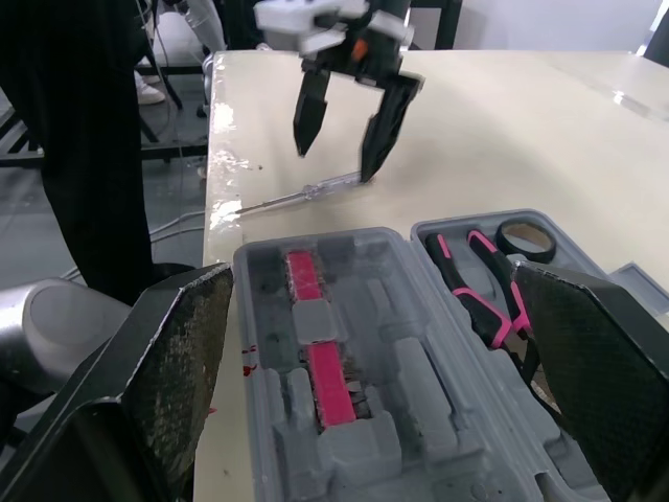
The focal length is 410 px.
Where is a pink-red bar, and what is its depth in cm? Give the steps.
Location: (332, 397)
Edge pixels: (314, 387), (344, 379)
Size in pixels = sqrt((344 - 314)**2 + (387 - 379)**2) = 31 px
Physical size ~ 1.6 cm
Distance = focal length * physical size / size in pixels = 410 * 1.6 / 31 = 21.2 cm
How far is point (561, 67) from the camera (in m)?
0.68
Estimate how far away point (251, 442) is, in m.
0.19
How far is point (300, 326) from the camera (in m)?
0.24
